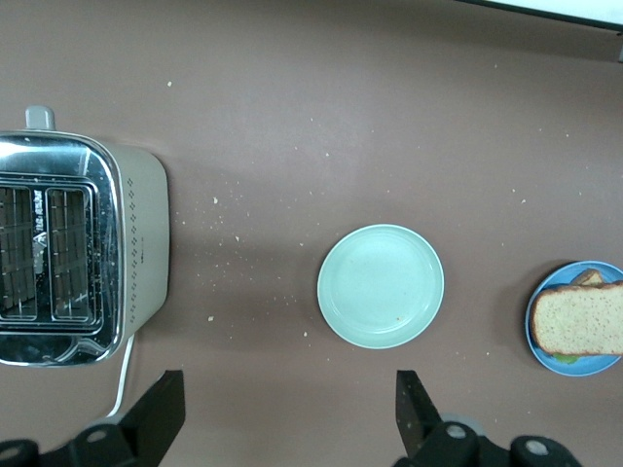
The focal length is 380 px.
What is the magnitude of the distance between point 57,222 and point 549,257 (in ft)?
2.291

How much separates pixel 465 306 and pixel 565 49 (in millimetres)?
429

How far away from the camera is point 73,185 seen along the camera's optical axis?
14.78 inches

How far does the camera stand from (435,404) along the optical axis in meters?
0.642

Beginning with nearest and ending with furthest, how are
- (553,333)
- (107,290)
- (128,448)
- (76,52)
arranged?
(128,448) < (107,290) < (76,52) < (553,333)

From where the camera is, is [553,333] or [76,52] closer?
[76,52]

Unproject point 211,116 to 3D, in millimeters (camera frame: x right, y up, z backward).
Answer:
(-151, 178, -551)

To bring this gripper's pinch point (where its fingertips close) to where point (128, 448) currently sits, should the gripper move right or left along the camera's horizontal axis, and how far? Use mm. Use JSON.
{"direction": "left", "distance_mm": 41}

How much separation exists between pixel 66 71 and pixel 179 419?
1.874ft

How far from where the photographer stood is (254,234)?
57.9 cm

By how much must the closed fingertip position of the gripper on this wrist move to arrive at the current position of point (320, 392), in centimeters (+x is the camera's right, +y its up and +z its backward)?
(2.0, -19.5, -45.9)

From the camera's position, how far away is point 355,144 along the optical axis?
572 millimetres

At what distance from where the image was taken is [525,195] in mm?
602

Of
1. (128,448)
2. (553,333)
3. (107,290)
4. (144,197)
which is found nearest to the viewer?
(128,448)

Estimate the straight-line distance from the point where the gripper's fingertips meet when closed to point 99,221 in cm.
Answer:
31.1

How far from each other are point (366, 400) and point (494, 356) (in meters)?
0.231

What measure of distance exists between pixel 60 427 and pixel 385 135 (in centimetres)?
69.0

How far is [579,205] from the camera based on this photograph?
24.07 inches

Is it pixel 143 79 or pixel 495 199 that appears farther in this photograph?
pixel 495 199

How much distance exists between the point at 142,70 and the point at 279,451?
63.7cm

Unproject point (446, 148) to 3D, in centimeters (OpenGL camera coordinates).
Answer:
(20.4, 13.8, -58.3)

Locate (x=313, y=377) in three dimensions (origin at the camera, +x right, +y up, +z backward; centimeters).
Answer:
(-0.1, -22.9, -61.9)

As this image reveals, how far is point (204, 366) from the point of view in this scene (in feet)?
1.977

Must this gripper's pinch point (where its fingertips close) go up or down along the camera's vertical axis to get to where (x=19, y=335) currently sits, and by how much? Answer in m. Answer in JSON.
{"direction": "down", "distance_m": 0.040}

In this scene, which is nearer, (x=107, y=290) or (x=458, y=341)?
(x=107, y=290)

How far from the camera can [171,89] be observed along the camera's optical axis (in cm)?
54.1

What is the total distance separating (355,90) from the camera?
1.840 feet
